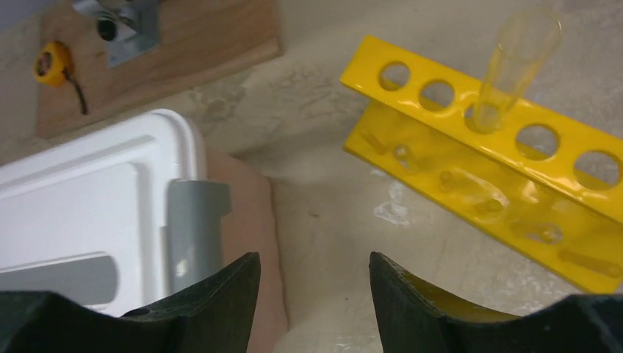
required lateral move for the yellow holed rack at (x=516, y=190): Right
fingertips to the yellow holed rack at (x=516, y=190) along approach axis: 9 centimetres
